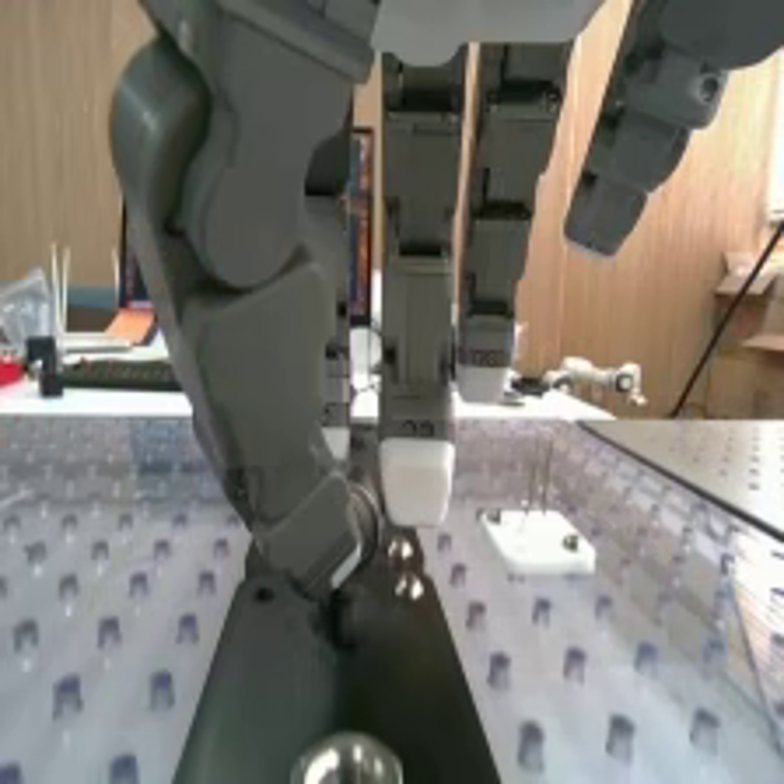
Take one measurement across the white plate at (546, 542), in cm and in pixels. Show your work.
Actual size ≈ 4.0 cm
Opposite edges: (491, 542), (586, 542)
Size in pixels = 586 - 491 = 95 px
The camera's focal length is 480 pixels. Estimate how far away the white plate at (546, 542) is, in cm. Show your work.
Distance from the camera = focal length × actual size / size in pixels = 480 × 4.0 / 95 = 20.2 cm
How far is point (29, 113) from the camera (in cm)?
237.2
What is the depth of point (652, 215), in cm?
277.3
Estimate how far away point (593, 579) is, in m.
0.19
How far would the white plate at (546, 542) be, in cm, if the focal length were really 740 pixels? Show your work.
Distance from the camera = focal length × actual size / size in pixels = 740 × 4.0 / 95 = 31.2 cm
